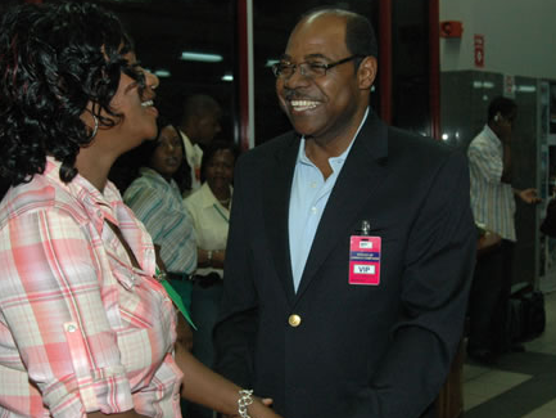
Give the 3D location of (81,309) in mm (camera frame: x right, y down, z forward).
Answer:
(-323, 165, 1160)

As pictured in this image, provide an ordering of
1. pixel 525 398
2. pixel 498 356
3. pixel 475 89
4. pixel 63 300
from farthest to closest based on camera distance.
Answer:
pixel 475 89, pixel 498 356, pixel 525 398, pixel 63 300

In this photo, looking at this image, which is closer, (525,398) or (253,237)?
(253,237)

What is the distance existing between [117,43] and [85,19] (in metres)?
0.07

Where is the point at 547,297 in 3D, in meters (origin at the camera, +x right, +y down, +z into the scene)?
(2.97, 0.97, 7.77)

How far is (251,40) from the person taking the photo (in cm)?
513

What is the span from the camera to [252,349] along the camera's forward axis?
1.78m

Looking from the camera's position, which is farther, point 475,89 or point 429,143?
point 475,89

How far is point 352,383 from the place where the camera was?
1595 mm

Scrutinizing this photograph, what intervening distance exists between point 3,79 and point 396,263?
0.89 metres

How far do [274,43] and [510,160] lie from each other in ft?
6.90

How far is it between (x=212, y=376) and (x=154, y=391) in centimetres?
27

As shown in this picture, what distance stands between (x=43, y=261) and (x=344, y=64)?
91 cm

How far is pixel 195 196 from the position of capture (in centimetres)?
404

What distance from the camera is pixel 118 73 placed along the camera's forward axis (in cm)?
136

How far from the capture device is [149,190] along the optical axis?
3539mm

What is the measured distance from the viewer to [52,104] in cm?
129

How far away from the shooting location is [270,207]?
1.74 metres

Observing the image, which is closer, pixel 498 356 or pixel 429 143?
pixel 429 143

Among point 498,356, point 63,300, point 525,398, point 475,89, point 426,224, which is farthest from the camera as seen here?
point 475,89

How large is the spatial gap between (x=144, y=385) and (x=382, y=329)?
0.55m

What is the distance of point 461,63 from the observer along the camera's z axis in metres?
6.64

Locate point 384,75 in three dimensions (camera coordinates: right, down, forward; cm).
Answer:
(99, -123, 649)
